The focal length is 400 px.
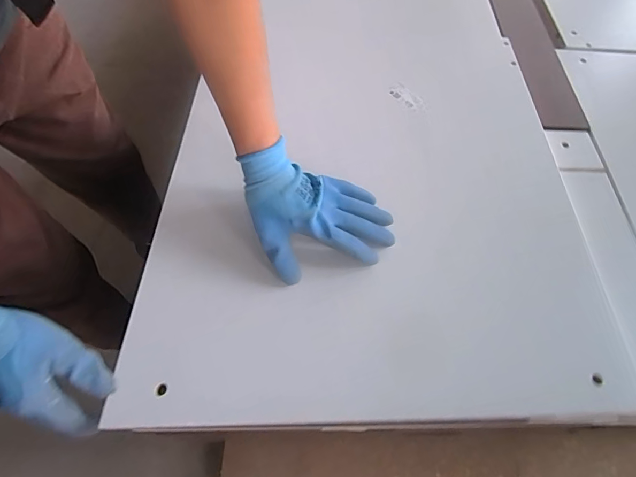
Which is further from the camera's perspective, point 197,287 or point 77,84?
point 77,84

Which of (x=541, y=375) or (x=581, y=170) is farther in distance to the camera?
(x=581, y=170)

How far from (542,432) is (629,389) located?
0.58 meters

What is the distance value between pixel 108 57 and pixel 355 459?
37.89 inches

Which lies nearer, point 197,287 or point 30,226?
point 197,287

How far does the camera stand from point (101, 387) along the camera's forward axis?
412 millimetres

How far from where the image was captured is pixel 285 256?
46.1 cm

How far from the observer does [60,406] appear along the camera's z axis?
1.347ft

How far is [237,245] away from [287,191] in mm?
127

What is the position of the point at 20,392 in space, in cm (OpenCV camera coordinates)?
(-25.0, 12.8, 38.2)

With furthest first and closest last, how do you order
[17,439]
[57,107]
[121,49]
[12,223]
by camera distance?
[17,439], [121,49], [57,107], [12,223]

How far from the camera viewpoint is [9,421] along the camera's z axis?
1.00m

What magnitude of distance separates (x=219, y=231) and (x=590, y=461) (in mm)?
970

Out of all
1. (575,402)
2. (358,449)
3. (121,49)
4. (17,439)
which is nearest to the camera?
(575,402)

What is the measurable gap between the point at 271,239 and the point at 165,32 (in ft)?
1.99

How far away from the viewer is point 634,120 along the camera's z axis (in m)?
0.81

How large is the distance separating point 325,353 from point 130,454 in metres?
0.74

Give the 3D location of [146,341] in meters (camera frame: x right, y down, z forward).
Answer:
(-0.185, 0.110, 0.471)

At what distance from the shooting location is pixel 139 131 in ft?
2.75

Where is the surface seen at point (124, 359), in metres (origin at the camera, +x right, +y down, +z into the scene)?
(-0.199, 0.123, 0.453)

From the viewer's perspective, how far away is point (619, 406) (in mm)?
401

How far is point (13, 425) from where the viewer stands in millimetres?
997

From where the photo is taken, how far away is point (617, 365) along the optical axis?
0.42 meters
